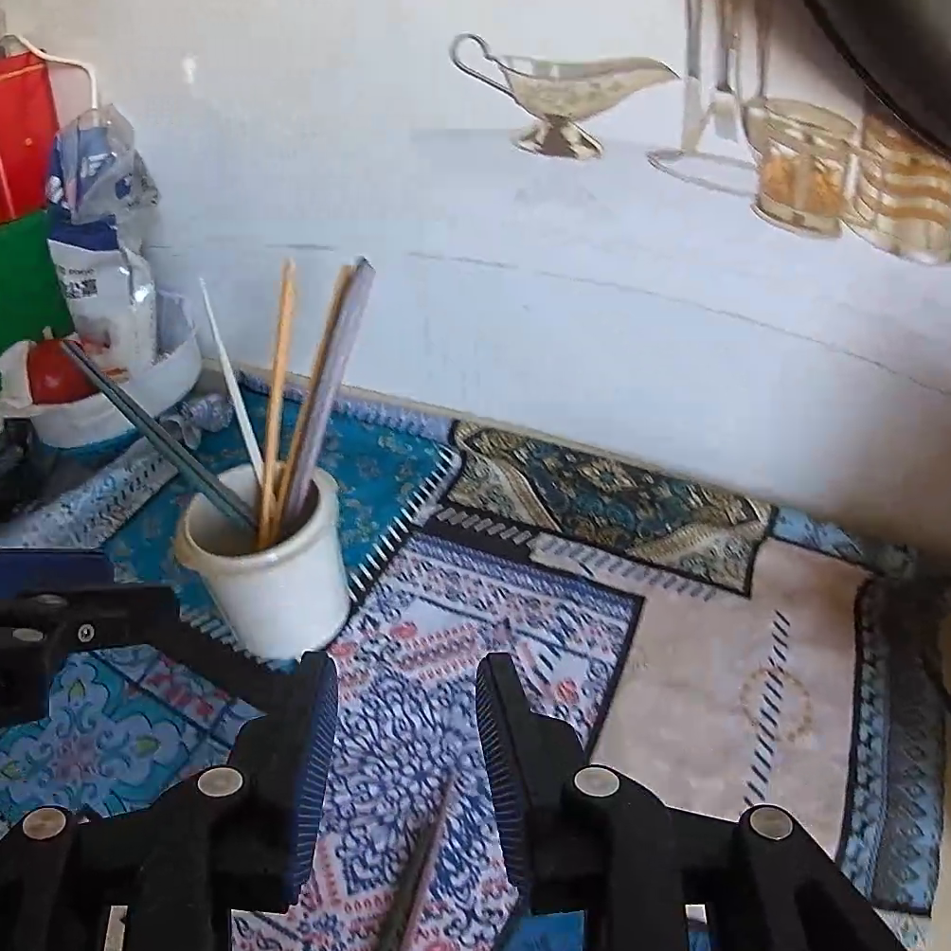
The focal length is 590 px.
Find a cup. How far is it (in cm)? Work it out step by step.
Position in the image: (282, 596)
Endpoints: (206, 584), (341, 556)
Apparent size = sqrt((341 - 206)^2 + (584 - 556)^2) = 138 px
True size ≈ 7.8 cm
Depth = focal length * true size / apparent size = 590 * 7.8 / 138 = 33.3 cm
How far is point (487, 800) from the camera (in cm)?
28.3
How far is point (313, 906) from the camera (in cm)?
24.7
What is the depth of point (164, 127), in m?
0.40
